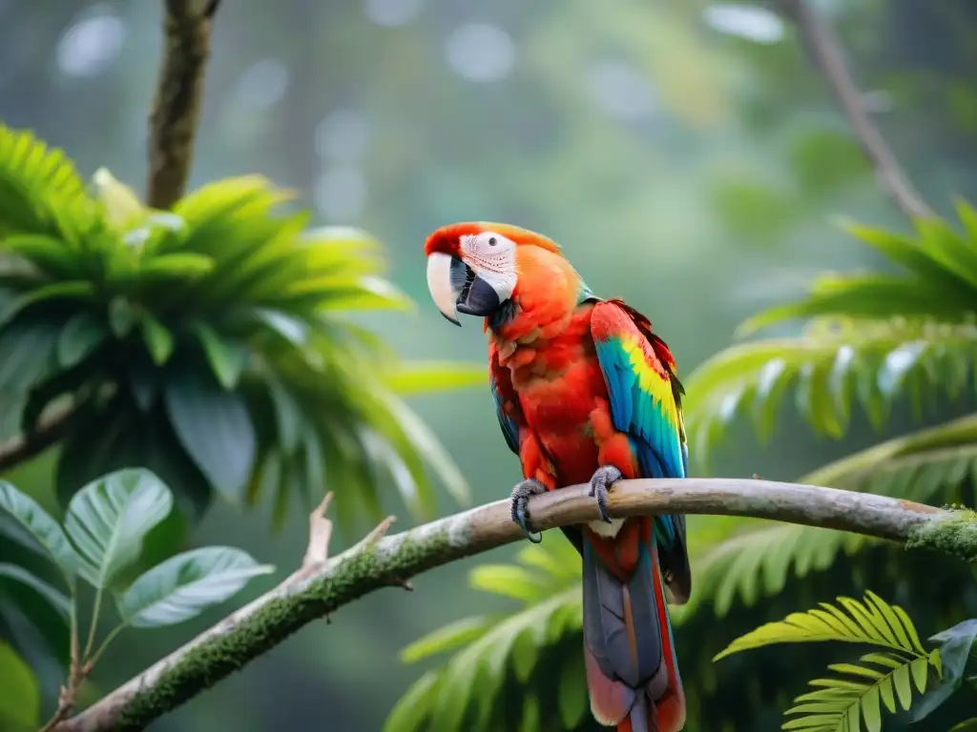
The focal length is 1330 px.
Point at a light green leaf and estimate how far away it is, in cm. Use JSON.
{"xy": [188, 585], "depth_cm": 160.8}
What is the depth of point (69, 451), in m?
1.975
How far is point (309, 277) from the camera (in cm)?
205.3
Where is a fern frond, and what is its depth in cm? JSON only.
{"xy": [839, 628], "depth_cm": 132.6}
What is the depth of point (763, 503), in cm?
128.0
